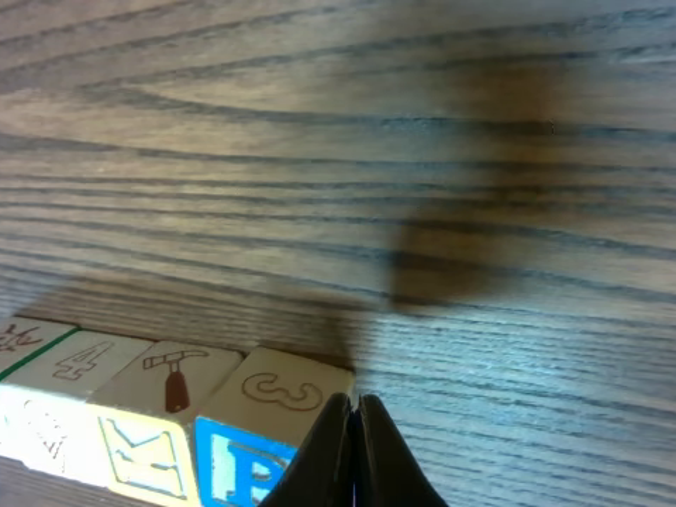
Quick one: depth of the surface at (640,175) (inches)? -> Estimated at 3 inches.
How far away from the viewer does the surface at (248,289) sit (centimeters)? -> 12 centimeters from the camera.
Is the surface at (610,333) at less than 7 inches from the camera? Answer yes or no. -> yes
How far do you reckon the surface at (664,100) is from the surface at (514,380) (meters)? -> Roughly 0.07 meters in a straight line.
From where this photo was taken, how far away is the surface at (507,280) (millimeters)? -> Roughly 101 millimeters from the viewpoint.
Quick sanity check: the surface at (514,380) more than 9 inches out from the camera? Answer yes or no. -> no
